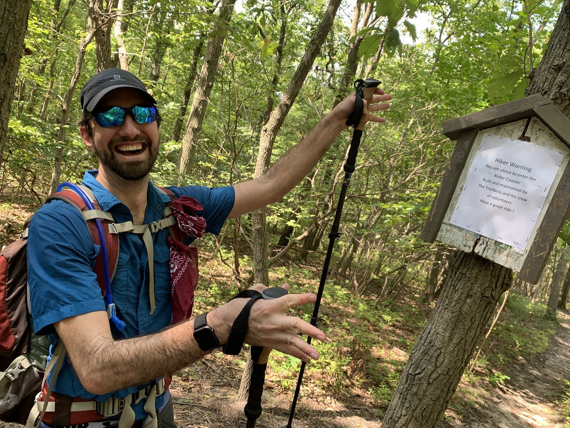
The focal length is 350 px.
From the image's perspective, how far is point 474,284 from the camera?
6.74 feet

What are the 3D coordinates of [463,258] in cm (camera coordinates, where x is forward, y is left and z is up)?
(212, -109, -27)

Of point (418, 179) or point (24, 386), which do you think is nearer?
point (24, 386)

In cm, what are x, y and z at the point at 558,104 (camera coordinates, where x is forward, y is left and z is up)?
(192, -152, 60)

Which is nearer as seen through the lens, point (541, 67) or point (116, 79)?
point (116, 79)

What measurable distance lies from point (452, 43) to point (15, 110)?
8.76 meters

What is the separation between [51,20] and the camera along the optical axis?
952 centimetres

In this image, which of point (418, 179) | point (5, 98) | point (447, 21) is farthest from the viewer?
point (447, 21)

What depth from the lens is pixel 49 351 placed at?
1.45m

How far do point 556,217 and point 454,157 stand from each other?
58cm

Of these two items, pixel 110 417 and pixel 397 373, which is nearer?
pixel 110 417

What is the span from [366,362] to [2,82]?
6026mm

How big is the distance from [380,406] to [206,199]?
4.51 meters

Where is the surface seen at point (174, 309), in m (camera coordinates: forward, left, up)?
(1.61, 0.51, -0.44)

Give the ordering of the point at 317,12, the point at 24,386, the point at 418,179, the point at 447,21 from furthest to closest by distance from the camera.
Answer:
the point at 317,12 → the point at 447,21 → the point at 418,179 → the point at 24,386

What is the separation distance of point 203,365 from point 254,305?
4.34 meters

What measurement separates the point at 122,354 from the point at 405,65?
4.31 m

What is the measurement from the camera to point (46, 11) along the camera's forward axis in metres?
8.22

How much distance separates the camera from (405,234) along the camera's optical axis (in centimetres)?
802

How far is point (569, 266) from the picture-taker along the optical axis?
2411 cm

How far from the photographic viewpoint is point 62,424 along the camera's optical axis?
1.42 metres

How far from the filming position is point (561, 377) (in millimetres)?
9260

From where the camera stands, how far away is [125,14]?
4397 millimetres
